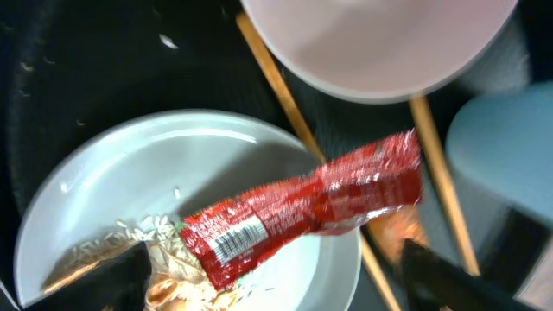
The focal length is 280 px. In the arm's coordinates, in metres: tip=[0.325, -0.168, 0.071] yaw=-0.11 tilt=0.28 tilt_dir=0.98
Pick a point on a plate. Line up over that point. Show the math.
Plate: pixel (200, 155)
Spot straight below the gripper: (261, 195)
Offset right in the image: about -0.033 m
Offset up in the image: about 0.019 m
Image right, in the arm's axes = (cos(yaw), sin(yaw)) = (cos(-0.11), sin(-0.11)) = (0.994, -0.110)
Image up, in the arm's axes = (-sin(yaw), cos(yaw)) = (0.110, 0.994)
Move = offset right * image right + offset up * image up = -0.033 * (0.994, -0.110) + 0.019 * (0.110, 0.994) = (-0.031, 0.023) m
Target = tip + move = (0.325, -0.168) + (-0.031, 0.023) = (0.294, -0.145) m
Length of the move = sqrt((-0.031)^2 + 0.023^2) = 0.039 m
Lined up before the move (within 0.02 m)? 0.039 >= 0.02, so no
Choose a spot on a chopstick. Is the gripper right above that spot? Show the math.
Chopstick: pixel (270, 69)
Spot straight below the gripper: (261, 195)
Offset right in the image: about 0.007 m
Offset up in the image: about 0.068 m
Image right, in the arm's axes = (cos(yaw), sin(yaw)) = (cos(-0.11), sin(-0.11)) = (0.994, -0.110)
Image up, in the arm's axes = (-sin(yaw), cos(yaw)) = (0.110, 0.994)
Move = offset right * image right + offset up * image up = 0.007 * (0.994, -0.110) + 0.068 * (0.110, 0.994) = (0.014, 0.067) m
Target = tip + move = (0.325, -0.168) + (0.014, 0.067) = (0.339, -0.101) m
Length of the move = sqrt(0.014^2 + 0.067^2) = 0.068 m
Lined up (within 0.02 m)? 0.068 >= 0.02, so no
